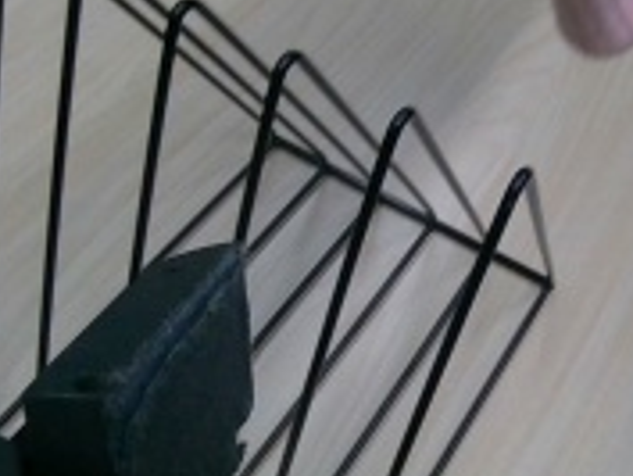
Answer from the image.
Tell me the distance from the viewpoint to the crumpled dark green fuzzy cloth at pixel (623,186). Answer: Not in frame.
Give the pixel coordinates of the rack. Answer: (284,298)
